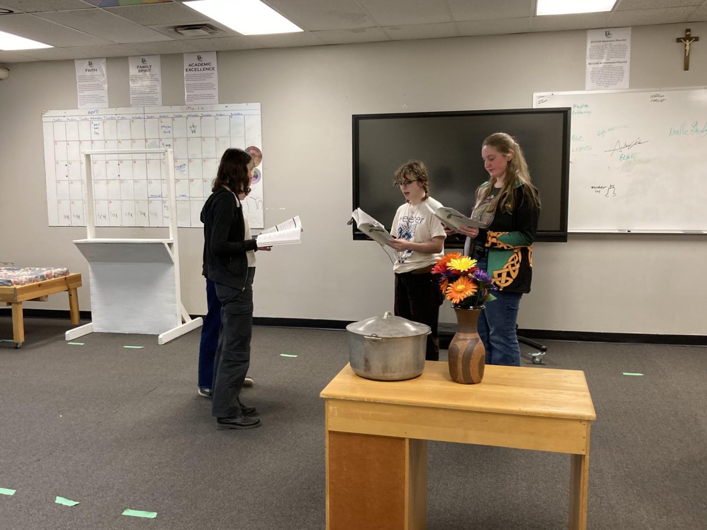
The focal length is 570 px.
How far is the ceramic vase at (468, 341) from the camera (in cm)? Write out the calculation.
Opposite edges: (467, 308), (465, 384)
Physical span ≈ 22.4 cm
Apparent span = sqrt((467 - 465)^2 + (384 - 308)^2) = 76 px
Distance = focal length * physical span / apparent span = 570 * 22.4 / 76 = 168.0 cm
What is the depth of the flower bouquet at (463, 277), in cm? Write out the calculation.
Opposite edges: (445, 254), (481, 307)
Physical span ≈ 19.1 cm
Apparent span = sqrt((481 - 445)^2 + (307 - 254)^2) = 64 px
Distance = focal length * physical span / apparent span = 570 * 19.1 / 64 = 170.1 cm
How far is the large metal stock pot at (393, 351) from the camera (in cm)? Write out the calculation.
Opposite edges: (347, 333), (430, 333)
Physical span ≈ 24.6 cm
Apparent span = 430 - 347 = 83 px
Distance = focal length * physical span / apparent span = 570 * 24.6 / 83 = 168.9 cm
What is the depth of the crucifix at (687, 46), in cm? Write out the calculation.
Opposite edges: (695, 35), (683, 70)
Physical span ≈ 26.0 cm
Apparent span = sqrt((695 - 683)^2 + (70 - 35)^2) = 37 px
Distance = focal length * physical span / apparent span = 570 * 26.0 / 37 = 400.5 cm
